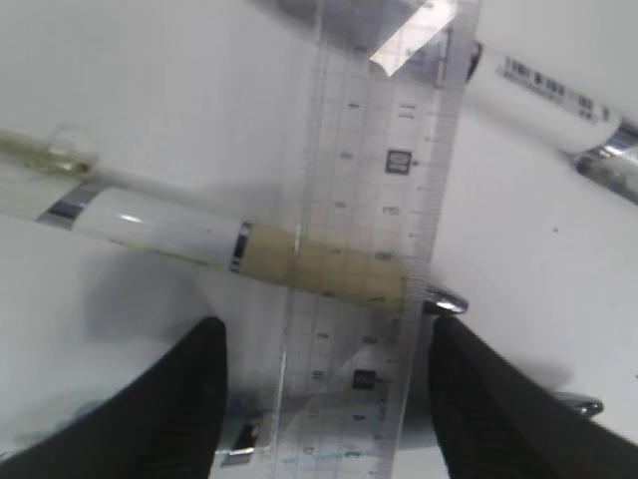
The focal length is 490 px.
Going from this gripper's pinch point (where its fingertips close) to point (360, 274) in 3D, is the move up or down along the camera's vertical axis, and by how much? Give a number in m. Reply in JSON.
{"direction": "up", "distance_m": 0.021}

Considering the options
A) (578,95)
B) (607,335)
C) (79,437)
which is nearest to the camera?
(79,437)

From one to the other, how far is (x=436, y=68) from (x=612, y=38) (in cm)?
4.1

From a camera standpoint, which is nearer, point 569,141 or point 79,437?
point 79,437

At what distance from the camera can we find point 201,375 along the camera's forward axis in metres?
0.10

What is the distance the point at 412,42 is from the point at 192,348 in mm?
74

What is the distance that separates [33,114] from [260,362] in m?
0.07

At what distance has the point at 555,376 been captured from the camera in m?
0.13

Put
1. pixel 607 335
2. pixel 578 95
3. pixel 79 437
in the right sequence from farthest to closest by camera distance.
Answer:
pixel 607 335
pixel 578 95
pixel 79 437

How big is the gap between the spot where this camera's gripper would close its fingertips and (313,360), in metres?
0.01

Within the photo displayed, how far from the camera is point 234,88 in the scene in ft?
0.34

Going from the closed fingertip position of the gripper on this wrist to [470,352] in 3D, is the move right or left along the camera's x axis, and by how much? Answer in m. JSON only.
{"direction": "right", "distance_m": 0.028}

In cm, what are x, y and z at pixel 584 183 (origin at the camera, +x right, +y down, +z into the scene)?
(6.0, -0.9, 11.3)

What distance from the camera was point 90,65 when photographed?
3.91 inches

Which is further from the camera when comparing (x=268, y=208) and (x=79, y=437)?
(x=268, y=208)

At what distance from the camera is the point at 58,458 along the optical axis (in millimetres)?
65

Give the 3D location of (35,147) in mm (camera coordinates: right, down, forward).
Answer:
(-57, -15, 99)

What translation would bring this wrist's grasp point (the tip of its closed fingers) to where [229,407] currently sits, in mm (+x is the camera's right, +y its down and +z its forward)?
(-24, 13, 0)

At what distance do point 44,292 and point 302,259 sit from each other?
0.06m

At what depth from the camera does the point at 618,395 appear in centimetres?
13.0

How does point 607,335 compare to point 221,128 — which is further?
point 607,335

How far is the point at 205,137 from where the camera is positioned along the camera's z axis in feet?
0.34

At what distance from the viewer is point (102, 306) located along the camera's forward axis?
0.11 meters

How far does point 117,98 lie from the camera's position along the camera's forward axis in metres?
0.10

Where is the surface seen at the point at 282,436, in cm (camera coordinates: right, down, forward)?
(-0.8, 4.8, 11.1)
